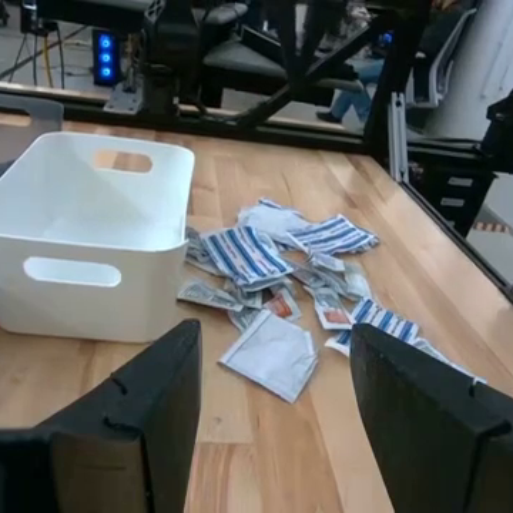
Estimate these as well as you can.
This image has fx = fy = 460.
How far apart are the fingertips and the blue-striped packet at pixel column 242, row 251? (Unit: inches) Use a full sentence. Measured at the fingertips, my distance to the blue-striped packet at pixel column 242, row 251 is 12.4 inches.
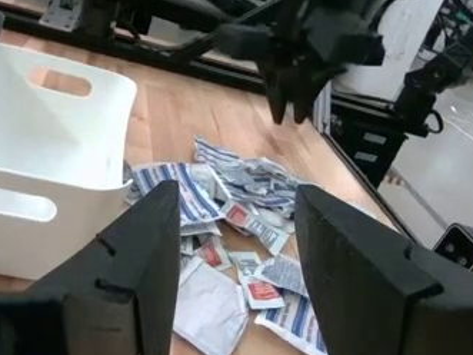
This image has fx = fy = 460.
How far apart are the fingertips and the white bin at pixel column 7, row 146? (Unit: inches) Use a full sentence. Measured at the fingertips, my distance to the white bin at pixel column 7, row 146 is 14.7 inches.
